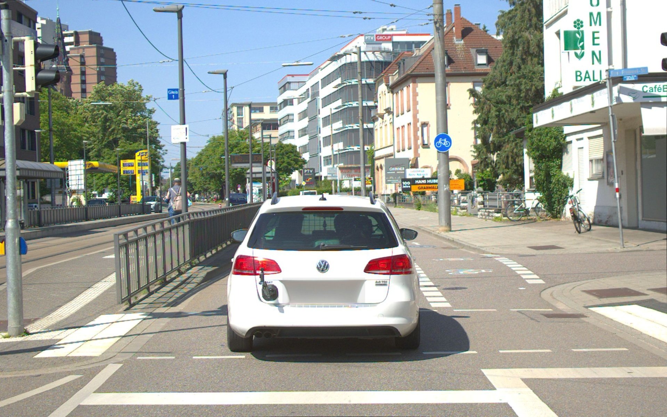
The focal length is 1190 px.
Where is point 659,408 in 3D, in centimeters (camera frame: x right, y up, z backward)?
(224, -139, -814)

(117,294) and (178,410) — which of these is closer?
(178,410)

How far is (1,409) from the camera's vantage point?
834 cm

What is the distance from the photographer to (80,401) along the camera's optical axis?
8.49 meters

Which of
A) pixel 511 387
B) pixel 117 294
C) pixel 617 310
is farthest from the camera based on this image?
pixel 117 294

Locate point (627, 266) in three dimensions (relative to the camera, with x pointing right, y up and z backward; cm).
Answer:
(492, -103, -1979)

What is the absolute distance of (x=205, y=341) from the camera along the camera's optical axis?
12.0 meters

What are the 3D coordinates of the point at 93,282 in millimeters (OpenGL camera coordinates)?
(-3644, -1194, -18239)

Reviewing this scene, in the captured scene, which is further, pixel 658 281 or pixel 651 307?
pixel 658 281

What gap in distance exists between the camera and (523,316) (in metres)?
14.0

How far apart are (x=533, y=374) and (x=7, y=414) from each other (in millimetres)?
4130

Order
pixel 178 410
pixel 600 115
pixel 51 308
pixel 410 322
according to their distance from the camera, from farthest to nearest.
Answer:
pixel 600 115 > pixel 51 308 > pixel 410 322 > pixel 178 410

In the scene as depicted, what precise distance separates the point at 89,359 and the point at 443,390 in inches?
143

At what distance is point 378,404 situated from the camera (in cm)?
836

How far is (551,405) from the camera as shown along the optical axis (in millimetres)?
8271

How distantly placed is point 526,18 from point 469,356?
56321 mm

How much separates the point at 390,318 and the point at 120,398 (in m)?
2.29

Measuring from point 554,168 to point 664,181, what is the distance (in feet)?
40.5

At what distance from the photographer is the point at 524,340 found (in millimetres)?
11659

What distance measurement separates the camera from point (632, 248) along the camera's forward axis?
25.1 m

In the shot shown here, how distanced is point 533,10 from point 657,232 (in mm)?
37972

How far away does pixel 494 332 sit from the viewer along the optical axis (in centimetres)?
1249

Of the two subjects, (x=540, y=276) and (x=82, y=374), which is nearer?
(x=82, y=374)
